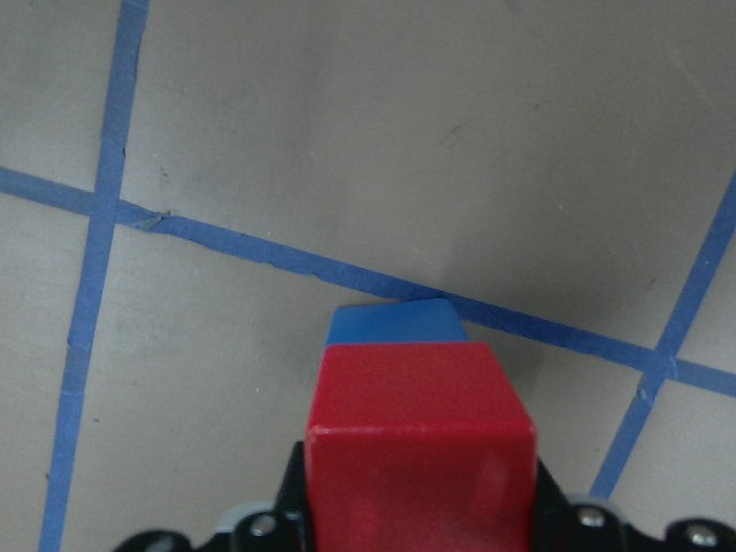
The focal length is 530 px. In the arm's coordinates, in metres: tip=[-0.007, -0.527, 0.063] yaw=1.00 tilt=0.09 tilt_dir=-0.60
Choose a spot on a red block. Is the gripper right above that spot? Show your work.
Red block: at (420, 451)
Going straight down, the gripper lands at: (399, 380)
Gap right in the picture ≈ 0.000 m
Gap up in the picture ≈ 0.028 m (measured parallel to the ground, though from here the point appears below the landing spot)
Picture right, in the arm's axes = (cos(yaw), sin(yaw)) = (cos(1.00), sin(1.00)) = (0.540, 0.841)
Picture up, in the arm's axes = (-sin(yaw), cos(yaw)) = (-0.841, 0.540)
Move = gap right * picture right + gap up * picture up = 0.000 * (0.540, 0.841) + 0.028 * (-0.841, 0.540) = (-0.024, 0.015) m
Goal = tip + move = (-0.007, -0.527) + (-0.024, 0.015) = (-0.031, -0.512) m
Distance to move = sqrt((-0.024)^2 + 0.015^2) = 0.028 m
Lined up (within 0.02 m)? 0.028 >= 0.02, so no
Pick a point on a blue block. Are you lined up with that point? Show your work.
Blue block: at (430, 321)
Going straight down, the gripper lands at: (399, 380)
Gap right in the picture ≈ 0.010 m
Gap up in the picture ≈ 0.034 m
Picture right, in the arm's axes = (cos(yaw), sin(yaw)) = (cos(1.00), sin(1.00)) = (0.540, 0.841)
Picture up, in the arm's axes = (-sin(yaw), cos(yaw)) = (-0.841, 0.540)
Move = gap right * picture right + gap up * picture up = 0.010 * (0.540, 0.841) + 0.034 * (-0.841, 0.540) = (-0.023, 0.027) m
Goal = tip + move = (-0.007, -0.527) + (-0.023, 0.027) = (-0.030, -0.500) m
Distance to move = sqrt((-0.023)^2 + 0.027^2) = 0.035 m
Lined up (within 0.02 m)? 0.035 >= 0.02, so no
